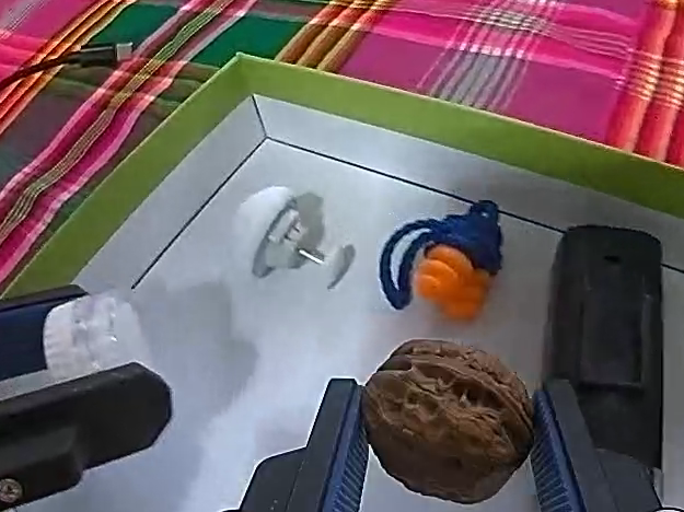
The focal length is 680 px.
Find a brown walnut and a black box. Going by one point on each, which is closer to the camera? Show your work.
Brown walnut: pixel (447, 428), depth ≈ 10.5 cm
Black box: pixel (606, 327), depth ≈ 14.0 cm
Depths: 10.5 < 14.0
Closer to the camera: brown walnut
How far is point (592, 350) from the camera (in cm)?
13.7
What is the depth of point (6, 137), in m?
0.246
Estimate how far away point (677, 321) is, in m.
0.162
